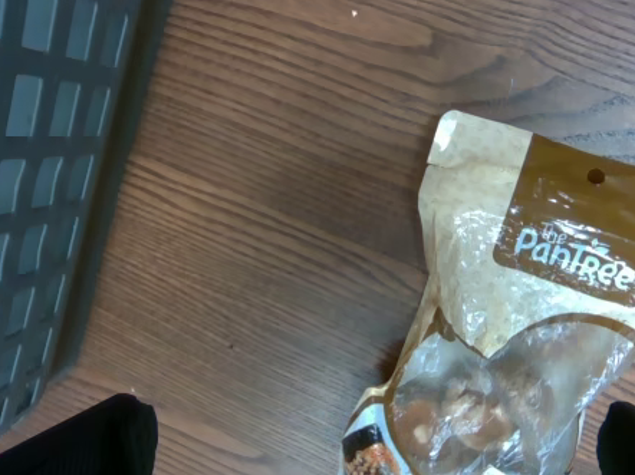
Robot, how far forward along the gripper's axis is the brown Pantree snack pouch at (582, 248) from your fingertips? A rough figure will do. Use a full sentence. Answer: Ignoring sideways offset, the brown Pantree snack pouch at (582, 248) is ahead of the fingertips along the tool axis by 5 inches.
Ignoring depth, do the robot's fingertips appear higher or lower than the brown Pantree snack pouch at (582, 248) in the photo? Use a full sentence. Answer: The robot's fingertips are lower in the photo.
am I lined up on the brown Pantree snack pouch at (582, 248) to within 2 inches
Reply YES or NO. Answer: NO
